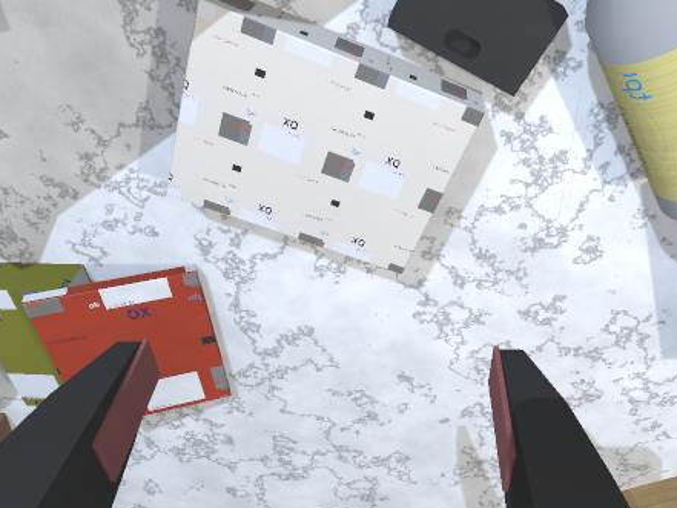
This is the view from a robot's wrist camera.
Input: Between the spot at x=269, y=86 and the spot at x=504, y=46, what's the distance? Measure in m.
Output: 0.120
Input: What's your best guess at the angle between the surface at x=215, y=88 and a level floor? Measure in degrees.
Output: 0
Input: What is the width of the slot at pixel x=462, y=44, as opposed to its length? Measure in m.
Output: 0.010
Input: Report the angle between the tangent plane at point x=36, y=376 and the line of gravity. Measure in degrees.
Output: 90
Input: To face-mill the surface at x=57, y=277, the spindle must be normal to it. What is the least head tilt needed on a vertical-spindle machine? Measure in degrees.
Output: 90
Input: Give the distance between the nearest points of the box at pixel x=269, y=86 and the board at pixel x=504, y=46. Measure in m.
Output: 0.011
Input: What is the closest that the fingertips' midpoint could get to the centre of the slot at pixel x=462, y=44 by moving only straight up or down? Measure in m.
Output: 0.038
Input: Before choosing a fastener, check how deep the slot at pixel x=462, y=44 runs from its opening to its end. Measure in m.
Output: 0.006
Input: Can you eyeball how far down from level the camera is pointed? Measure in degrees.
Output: 52
